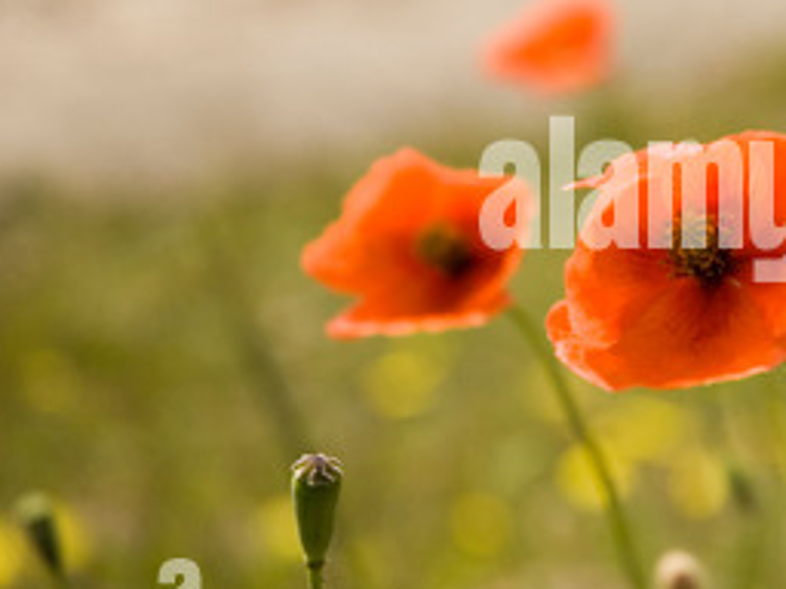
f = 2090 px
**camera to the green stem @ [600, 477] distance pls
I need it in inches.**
I'd estimate 15in.

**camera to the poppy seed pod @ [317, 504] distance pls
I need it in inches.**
I'd estimate 13in.

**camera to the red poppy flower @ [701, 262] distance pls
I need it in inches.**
I'd estimate 13in.

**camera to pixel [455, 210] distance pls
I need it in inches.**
I'd estimate 15in.

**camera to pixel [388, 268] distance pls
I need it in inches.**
I'd estimate 15in.

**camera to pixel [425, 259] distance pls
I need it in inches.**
I'd estimate 15in.

